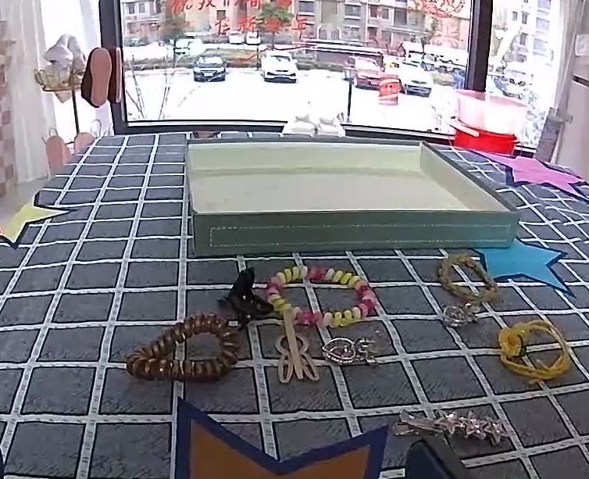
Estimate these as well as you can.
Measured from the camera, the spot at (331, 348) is 0.27m away.
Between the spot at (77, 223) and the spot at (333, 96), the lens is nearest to the spot at (77, 223).
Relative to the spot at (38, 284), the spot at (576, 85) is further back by 1.70m.
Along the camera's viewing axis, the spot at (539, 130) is 2.27m out.
